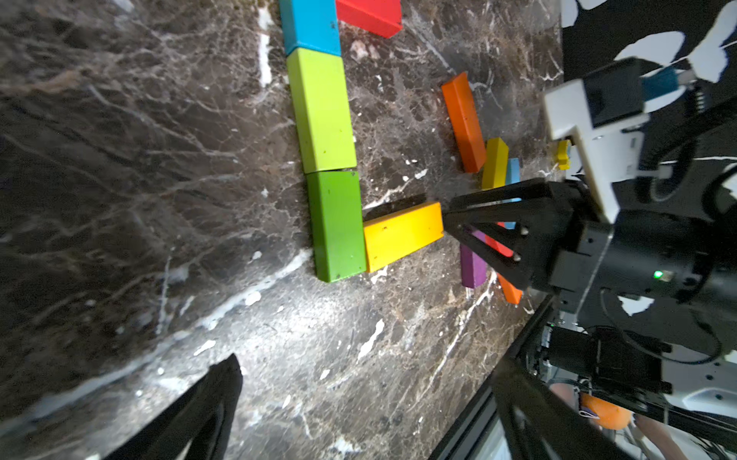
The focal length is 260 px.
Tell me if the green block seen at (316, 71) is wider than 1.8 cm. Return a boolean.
true
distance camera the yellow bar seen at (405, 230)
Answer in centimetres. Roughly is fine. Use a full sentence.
The distance between the camera and the yellow bar seen at (405, 230) comes out to 19 cm.
